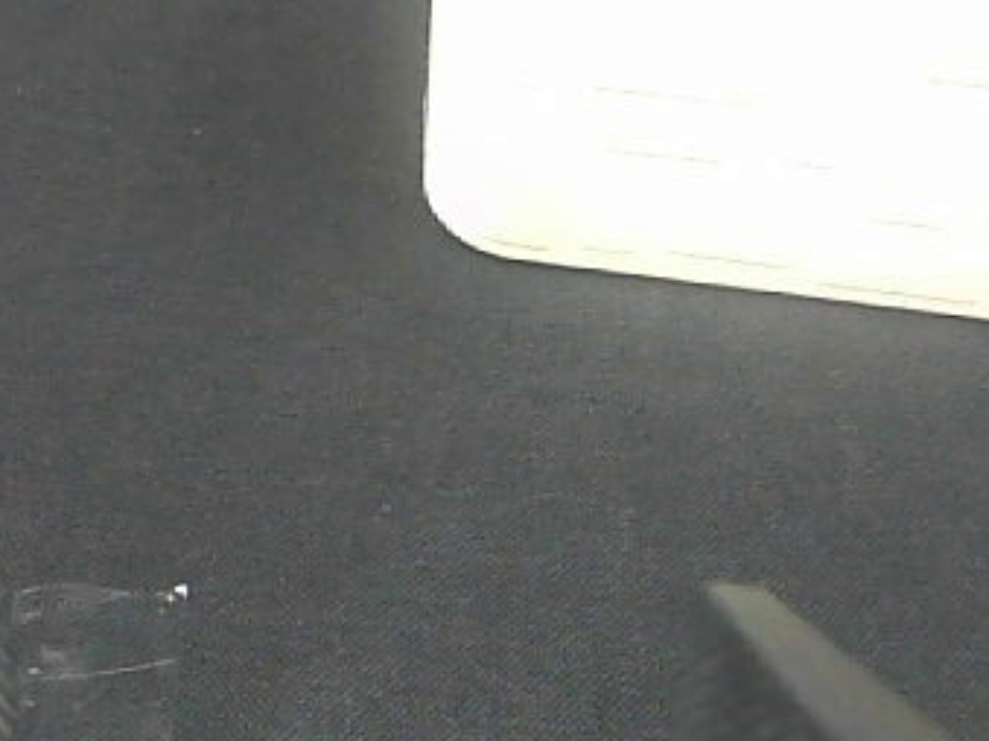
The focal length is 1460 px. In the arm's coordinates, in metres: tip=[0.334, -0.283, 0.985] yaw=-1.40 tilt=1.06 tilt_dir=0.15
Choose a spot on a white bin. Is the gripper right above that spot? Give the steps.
White bin: pixel (783, 48)
Going straight down, the gripper lands: below the image
Error right in the image: about 0.124 m
Error up in the image: about 0.243 m
Image right, in the arm's axes = (cos(yaw), sin(yaw)) = (cos(-1.40), sin(-1.40)) = (0.170, -0.985)
Image up, in the arm's axes = (-sin(yaw), cos(yaw)) = (0.985, 0.170)
Move = error right * image right + error up * image up = 0.124 * (0.170, -0.985) + 0.243 * (0.985, 0.170) = (0.260, -0.081) m
New position = tip + move = (0.334, -0.283) + (0.260, -0.081) = (0.594, -0.364) m
Length of the move = sqrt(0.260^2 + (-0.081)^2) = 0.272 m
Lined up (within 0.02 m)? 0.272 >= 0.02, so no
